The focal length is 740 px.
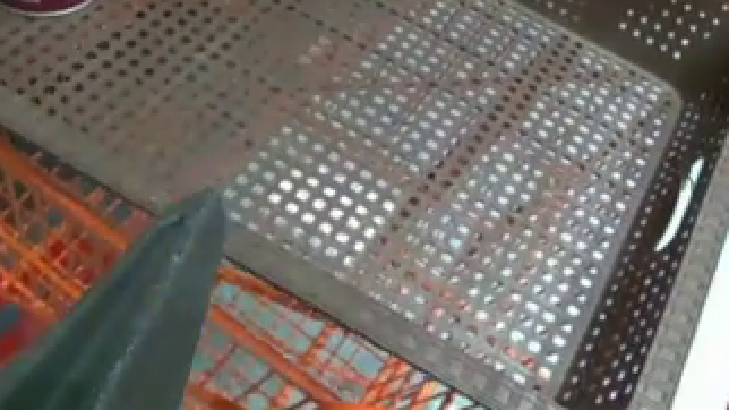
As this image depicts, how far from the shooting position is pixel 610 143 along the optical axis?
469mm

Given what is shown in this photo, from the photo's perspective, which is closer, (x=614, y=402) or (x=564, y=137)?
(x=614, y=402)

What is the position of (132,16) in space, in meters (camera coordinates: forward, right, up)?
(0.483, -0.140, 0.114)

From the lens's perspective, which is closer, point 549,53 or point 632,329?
point 632,329

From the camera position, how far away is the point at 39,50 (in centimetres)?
46.1

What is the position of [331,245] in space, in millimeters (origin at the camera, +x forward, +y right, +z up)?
(414, -17, -23)

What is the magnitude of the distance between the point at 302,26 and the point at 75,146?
0.19m

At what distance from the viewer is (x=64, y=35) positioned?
0.47 m

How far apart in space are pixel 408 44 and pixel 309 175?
0.12 meters

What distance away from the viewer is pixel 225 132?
0.45m

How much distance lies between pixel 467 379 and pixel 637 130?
251mm

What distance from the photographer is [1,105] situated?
1.152 ft

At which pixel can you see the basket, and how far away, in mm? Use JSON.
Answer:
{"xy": [419, 82], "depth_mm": 483}

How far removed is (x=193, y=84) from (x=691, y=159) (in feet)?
0.99

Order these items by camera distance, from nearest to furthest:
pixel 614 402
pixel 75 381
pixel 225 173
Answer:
1. pixel 75 381
2. pixel 614 402
3. pixel 225 173

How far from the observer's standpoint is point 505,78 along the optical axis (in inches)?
19.35

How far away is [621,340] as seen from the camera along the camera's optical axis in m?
0.36

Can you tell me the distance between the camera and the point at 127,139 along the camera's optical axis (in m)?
0.44
